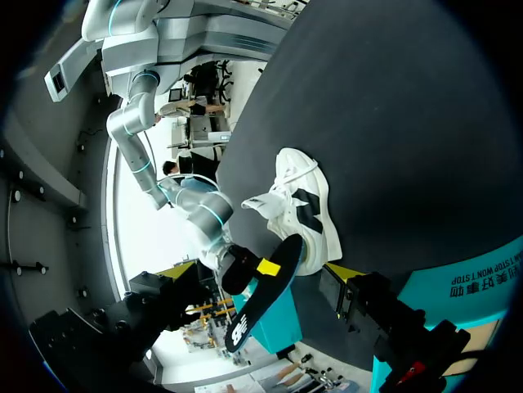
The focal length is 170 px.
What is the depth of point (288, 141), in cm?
44.2
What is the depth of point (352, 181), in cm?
28.9
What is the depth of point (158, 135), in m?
3.276
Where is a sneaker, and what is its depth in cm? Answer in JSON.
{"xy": [295, 208], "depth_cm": 33.0}
